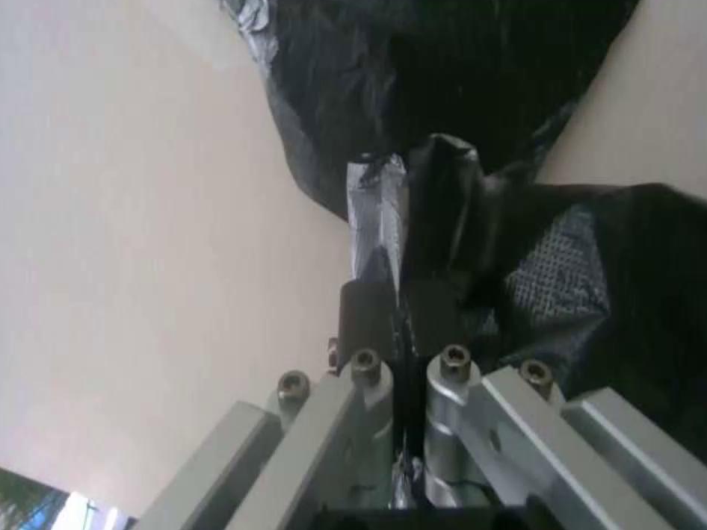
camera-to-surface at (329, 119) distance:
409 mm
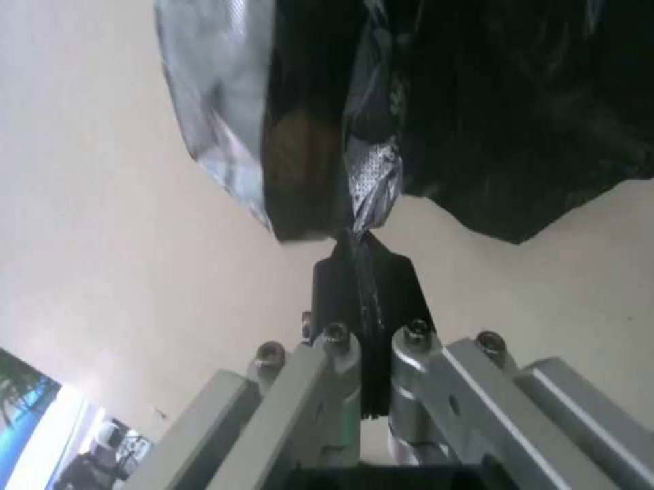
camera-to-surface at (22, 37) distance:
453 mm
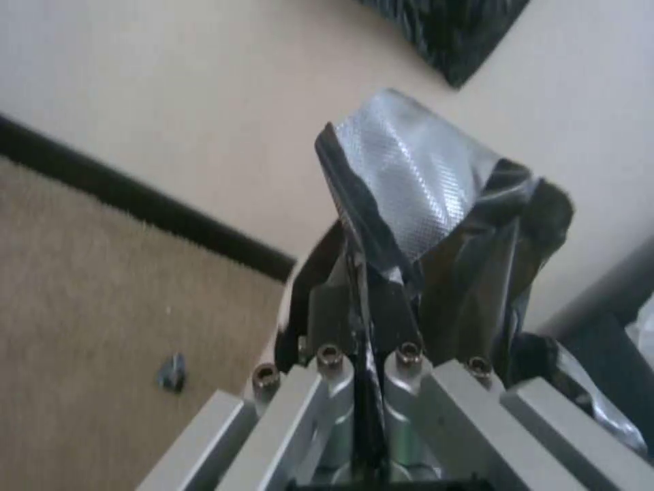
camera-to-surface at (110, 236) distance:
503 mm
